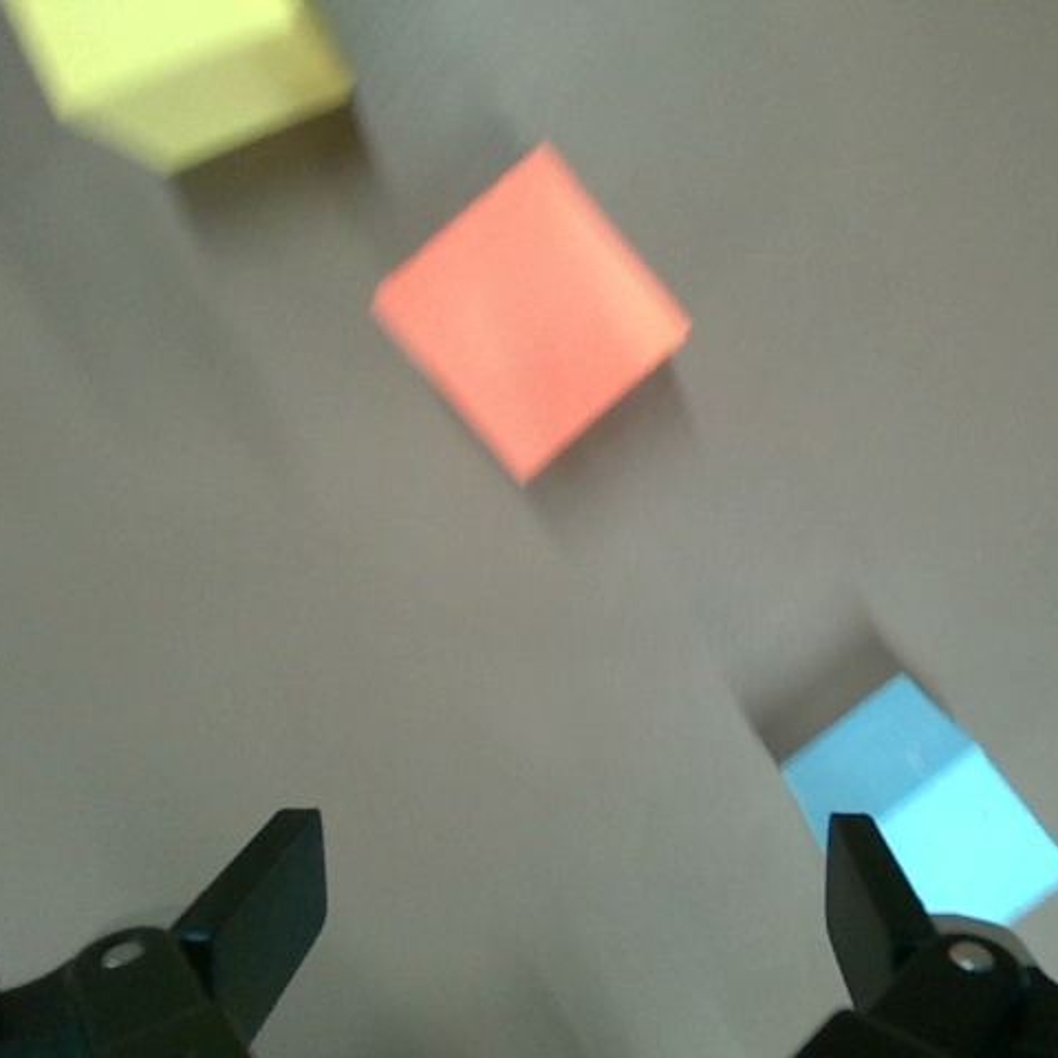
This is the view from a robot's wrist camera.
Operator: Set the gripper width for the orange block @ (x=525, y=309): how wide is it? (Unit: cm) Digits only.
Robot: 6.1
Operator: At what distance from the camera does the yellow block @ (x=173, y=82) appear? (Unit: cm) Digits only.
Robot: 21.5
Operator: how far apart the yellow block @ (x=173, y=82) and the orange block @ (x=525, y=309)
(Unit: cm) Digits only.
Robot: 10.5
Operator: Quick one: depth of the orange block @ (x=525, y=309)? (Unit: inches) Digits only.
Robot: 8.8
